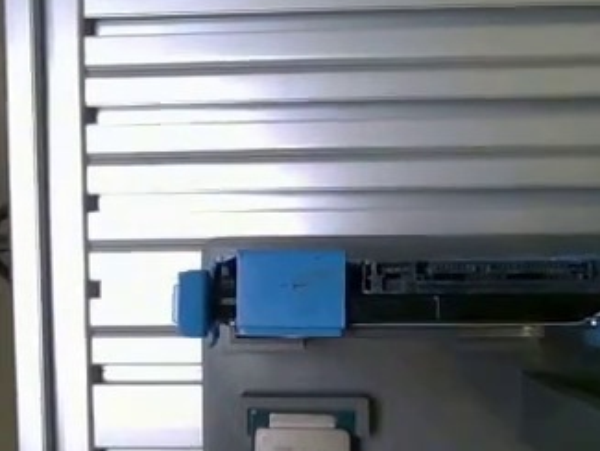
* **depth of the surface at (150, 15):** 33 cm
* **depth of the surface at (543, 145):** 33 cm
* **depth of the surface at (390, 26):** 33 cm
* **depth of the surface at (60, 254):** 33 cm
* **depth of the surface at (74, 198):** 33 cm
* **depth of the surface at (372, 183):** 33 cm
